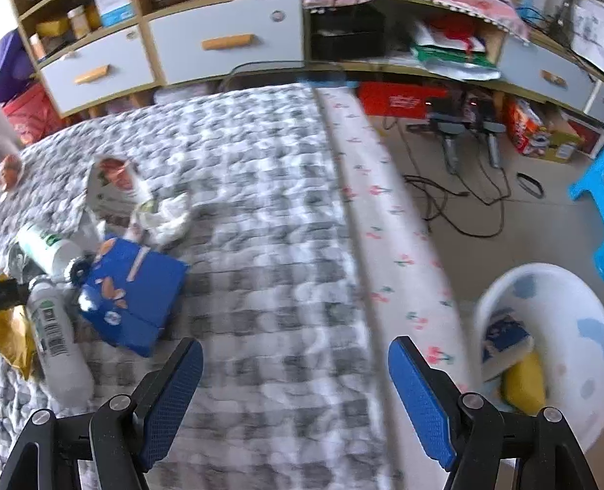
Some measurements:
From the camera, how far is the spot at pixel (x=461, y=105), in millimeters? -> 768 millimeters
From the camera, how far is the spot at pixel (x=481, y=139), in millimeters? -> 767 millimeters
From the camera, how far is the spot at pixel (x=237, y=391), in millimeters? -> 165 millimeters
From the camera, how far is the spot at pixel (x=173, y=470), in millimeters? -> 134 millimeters
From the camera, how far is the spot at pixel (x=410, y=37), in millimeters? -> 687 millimeters
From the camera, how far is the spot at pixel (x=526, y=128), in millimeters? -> 723 millimeters
